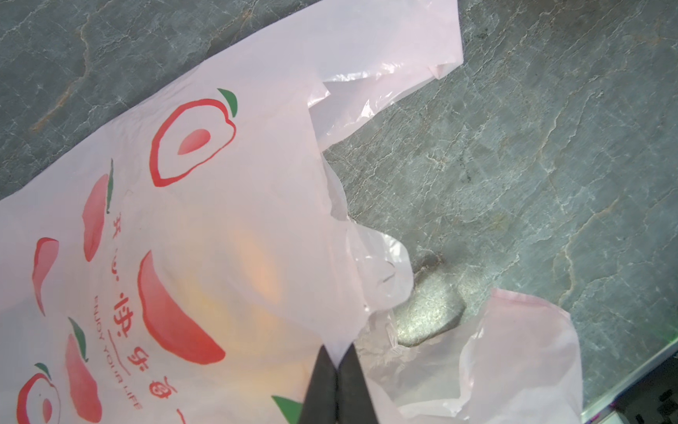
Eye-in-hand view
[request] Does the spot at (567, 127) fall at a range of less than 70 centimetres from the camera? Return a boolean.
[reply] true
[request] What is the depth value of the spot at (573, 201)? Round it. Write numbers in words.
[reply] twenty-eight centimetres
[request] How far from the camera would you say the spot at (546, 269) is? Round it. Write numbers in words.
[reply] twenty-eight centimetres
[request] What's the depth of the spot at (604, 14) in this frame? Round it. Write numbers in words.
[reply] thirty centimetres
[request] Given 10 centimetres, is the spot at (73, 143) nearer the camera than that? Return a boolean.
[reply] false
